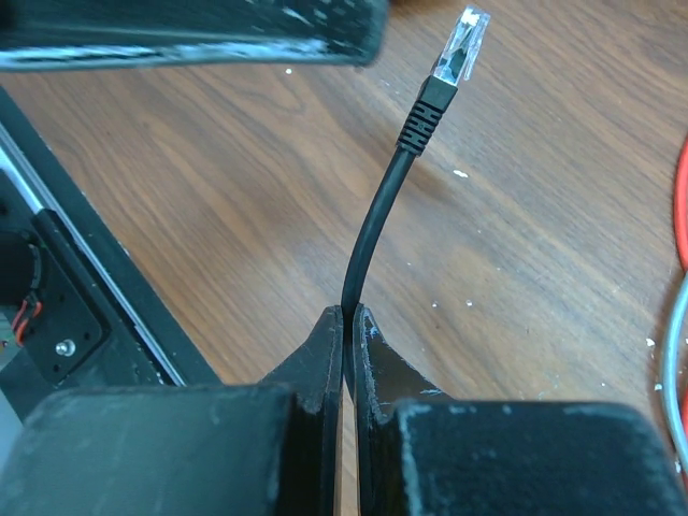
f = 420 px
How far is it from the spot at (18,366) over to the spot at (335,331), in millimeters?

Straight-line distance, the spot at (18,366) to the spot at (335,331): 373 mm.

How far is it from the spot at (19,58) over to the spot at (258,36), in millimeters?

Straight-line distance, the spot at (19,58) to the spot at (258,36): 43 mm.

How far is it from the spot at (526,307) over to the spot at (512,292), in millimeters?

Straight-line distance, the spot at (526,307) to the spot at (512,292): 13 mm.

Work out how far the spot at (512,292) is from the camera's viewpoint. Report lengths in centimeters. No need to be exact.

The spot at (512,292) is at a depth of 27 cm.

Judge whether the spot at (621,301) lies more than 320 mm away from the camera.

no

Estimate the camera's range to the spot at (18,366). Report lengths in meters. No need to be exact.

The distance from the camera to the spot at (18,366) is 0.36 m.

